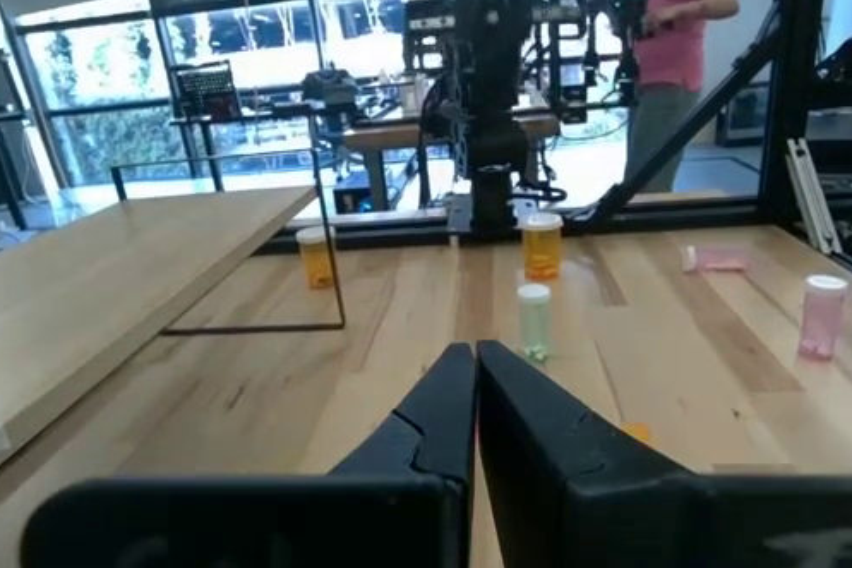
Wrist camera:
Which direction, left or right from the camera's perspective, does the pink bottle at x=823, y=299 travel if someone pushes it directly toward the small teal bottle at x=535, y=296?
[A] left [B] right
A
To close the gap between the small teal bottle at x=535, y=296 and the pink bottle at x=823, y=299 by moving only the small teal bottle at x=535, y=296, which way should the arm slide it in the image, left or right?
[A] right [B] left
A
